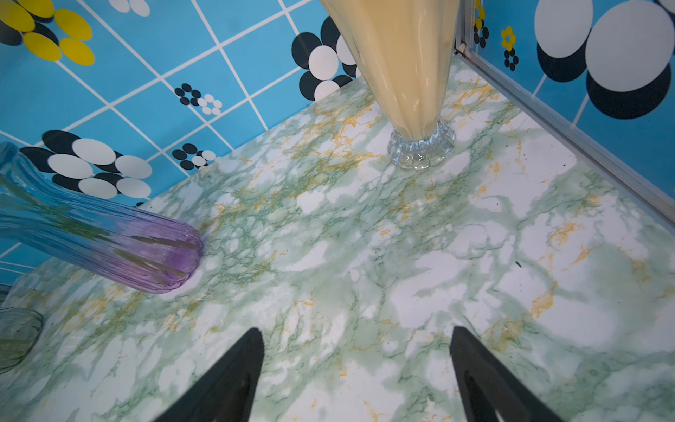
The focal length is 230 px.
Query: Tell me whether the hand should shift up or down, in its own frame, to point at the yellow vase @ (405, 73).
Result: Up
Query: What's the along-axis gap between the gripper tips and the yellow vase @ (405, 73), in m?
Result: Approximately 0.181 metres
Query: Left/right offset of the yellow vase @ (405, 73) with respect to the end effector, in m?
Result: Right by 0.047 metres
